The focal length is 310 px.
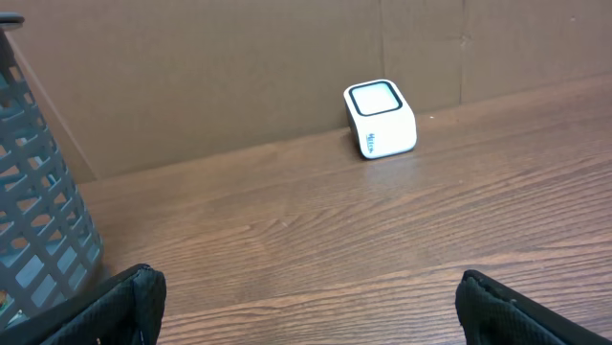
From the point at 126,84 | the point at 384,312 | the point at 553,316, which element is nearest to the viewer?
the point at 553,316

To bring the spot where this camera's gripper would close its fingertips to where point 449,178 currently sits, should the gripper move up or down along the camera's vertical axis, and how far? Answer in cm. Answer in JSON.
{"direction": "up", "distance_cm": 2.7}

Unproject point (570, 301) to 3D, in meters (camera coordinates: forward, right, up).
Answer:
(0.242, 0.207, -0.101)

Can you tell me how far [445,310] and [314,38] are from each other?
1.542 feet

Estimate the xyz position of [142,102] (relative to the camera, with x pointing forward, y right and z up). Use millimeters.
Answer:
(606, -323, 140)

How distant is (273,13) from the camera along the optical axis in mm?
530

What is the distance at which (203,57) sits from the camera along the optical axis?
56.6cm

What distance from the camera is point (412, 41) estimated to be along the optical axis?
55.4 centimetres

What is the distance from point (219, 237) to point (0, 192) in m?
0.215

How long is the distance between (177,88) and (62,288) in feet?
1.370

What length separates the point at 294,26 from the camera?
0.540 m

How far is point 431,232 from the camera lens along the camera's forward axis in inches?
13.13

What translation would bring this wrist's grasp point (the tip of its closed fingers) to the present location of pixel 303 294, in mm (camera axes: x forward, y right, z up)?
(202, -3, -82)

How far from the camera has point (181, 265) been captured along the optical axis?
36.6 centimetres

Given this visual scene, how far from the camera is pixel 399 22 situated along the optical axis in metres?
0.539

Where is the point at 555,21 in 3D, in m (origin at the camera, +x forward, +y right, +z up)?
(0.546, 0.440, 0.269)

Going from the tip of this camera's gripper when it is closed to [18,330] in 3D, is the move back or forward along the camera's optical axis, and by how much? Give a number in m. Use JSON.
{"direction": "back", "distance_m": 0.038}

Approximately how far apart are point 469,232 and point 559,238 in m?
0.077

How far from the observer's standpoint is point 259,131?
63.8 cm

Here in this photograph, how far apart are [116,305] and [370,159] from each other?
1.463ft

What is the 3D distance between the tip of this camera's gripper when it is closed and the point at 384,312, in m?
0.201

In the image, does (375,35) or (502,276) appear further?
(375,35)

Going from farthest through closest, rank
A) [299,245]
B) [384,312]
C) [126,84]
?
[126,84], [299,245], [384,312]

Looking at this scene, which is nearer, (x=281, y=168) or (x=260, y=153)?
(x=281, y=168)

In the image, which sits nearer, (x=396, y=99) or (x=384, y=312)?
(x=384, y=312)

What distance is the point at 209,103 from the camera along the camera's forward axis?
608 mm

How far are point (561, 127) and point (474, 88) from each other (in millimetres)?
177
